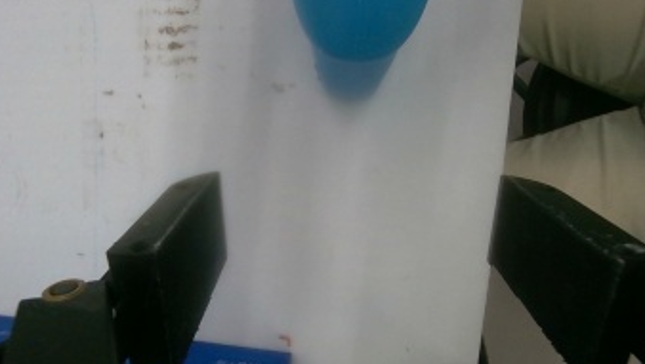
the bottle seen at [361, 6] observed depth (cm):
13.2
depth order the spot at [144, 281] vs the spot at [439, 54] - farther:
spot at [439, 54]
larger camera distance the spot at [607, 101] or the spot at [228, 56]:
spot at [607, 101]
depth at the spot at [287, 286] (cm):
30.8
